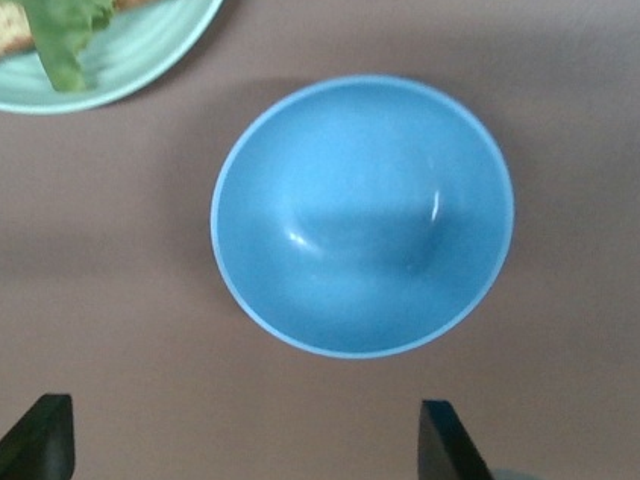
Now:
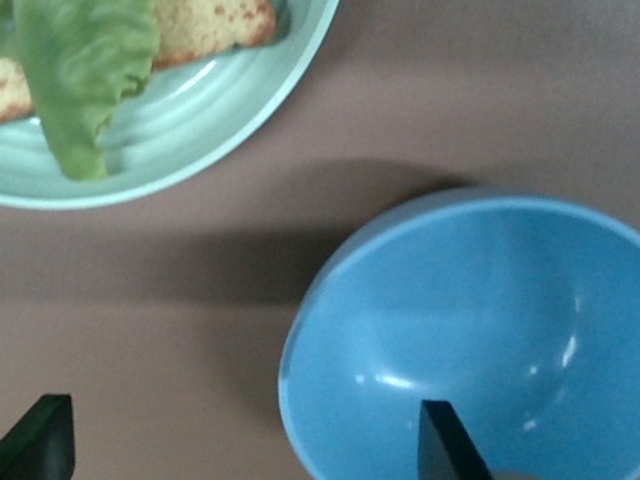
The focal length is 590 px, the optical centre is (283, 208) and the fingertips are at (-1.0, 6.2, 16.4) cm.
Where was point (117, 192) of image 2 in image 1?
[92, 98]
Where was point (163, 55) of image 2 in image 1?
out of view
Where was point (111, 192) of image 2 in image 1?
[88, 98]
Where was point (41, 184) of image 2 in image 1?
[37, 97]
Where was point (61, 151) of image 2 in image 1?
[52, 68]
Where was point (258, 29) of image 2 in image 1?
out of view
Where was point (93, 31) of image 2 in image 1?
out of view
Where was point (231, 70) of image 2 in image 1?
[172, 11]
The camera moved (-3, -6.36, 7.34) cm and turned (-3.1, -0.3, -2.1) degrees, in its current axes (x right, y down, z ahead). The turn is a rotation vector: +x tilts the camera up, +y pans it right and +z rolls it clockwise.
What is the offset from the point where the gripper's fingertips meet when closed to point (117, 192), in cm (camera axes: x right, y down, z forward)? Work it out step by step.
Same point in image 1: (92, 98)
Lens distortion: small
Without the rotation = (92, 98) rotated by (3.1, 0.3, 2.1) degrees = (98, 58)
Disparity in y = 58 - 192 = -134 px
Pixels from centre = 58 - 208 = -150 px
Depth = (focal length × move down - pixels from centre × move ahead) / disparity = (590 × (-6.36) - (-150) × 7.34) / (-134) = (-3752.4 - (-1101)) / (-134) = -2651.4 / (-134) = 19.8 cm
Right of the camera = (x - centre x) × depth / focal length = (117 - 283) × 19.8 / 590 = -5.6 cm
Down from the camera = (y - centre y) × depth / focal length = (192 - 208) × 19.8 / 590 = -0.5 cm
Offset = (right, down, depth) - fingertips = (-5.6, -0.5, 19.8) - (-1.0, 6.2, 16.4) = (-4.6, -6.7, 3.4) cm
Is that point where the fingertips would close? no
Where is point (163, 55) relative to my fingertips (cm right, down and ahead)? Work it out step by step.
Same point in image 1: out of view, so can't triangulate
Depth by eye ≈ 18.4 cm
Right of the camera = (x - centre x) × depth / focal length = (163 - 283) × 18.4 / 590 = -3.7 cm
Down from the camera = (y - centre y) × depth / focal length = (55 - 208) × 18.4 / 590 = -4.8 cm
Offset = (right, down, depth) - fingertips = (-3.7, -4.8, 18.4) - (-1.0, 6.2, 16.4) = (-2.7, -11.0, 2.0) cm
Is that point where the fingertips would close? no
